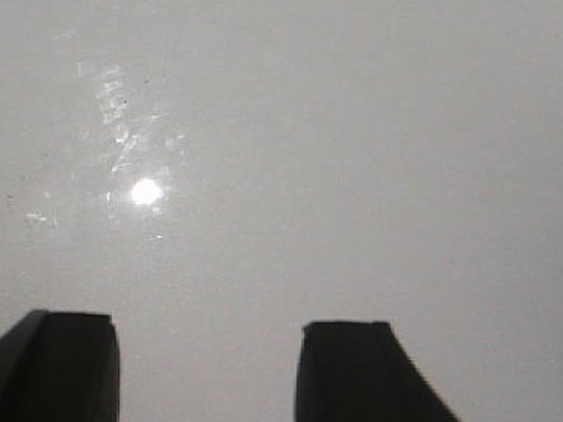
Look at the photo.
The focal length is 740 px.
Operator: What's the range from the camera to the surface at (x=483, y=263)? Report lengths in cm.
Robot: It's 37.7 cm away.
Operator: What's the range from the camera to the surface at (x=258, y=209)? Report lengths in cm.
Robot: It's 37.4 cm away.
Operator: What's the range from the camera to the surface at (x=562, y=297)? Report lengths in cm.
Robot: It's 37.4 cm away.
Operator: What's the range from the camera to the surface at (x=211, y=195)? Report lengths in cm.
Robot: It's 37.3 cm away.
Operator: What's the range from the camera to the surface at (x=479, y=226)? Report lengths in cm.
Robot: It's 38.7 cm away.
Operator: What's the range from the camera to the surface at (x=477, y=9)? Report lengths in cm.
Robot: It's 46.2 cm away.
